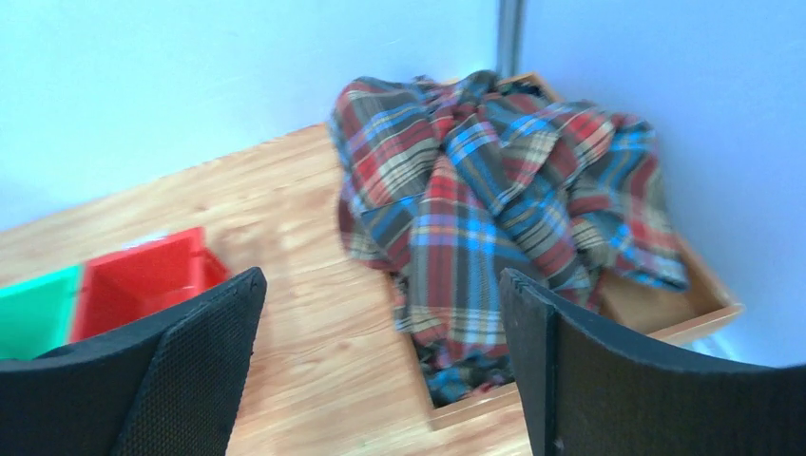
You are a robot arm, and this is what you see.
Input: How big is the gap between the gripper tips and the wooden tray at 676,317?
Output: 30.4 cm.
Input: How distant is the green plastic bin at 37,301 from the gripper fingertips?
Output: 44.7 cm.
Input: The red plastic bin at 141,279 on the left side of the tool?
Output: Yes.
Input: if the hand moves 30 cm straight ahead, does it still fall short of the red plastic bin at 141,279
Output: No.
